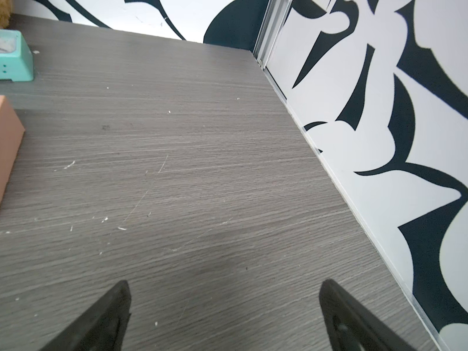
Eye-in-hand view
(1) How far is the tan box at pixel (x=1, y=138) from the end effector fingertips in m?
Solution: 0.229
